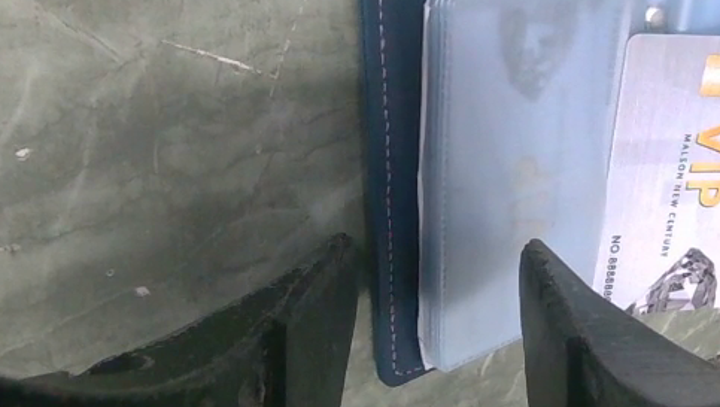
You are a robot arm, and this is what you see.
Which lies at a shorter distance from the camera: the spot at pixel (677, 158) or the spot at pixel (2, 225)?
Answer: The spot at pixel (2, 225)
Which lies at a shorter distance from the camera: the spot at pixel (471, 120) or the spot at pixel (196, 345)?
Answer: The spot at pixel (196, 345)
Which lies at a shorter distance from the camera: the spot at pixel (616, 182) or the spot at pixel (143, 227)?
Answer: The spot at pixel (143, 227)
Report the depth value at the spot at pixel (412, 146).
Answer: 146 mm
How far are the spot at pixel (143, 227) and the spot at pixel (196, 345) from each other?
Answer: 56 mm
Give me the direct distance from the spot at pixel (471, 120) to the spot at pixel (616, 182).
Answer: 51 mm
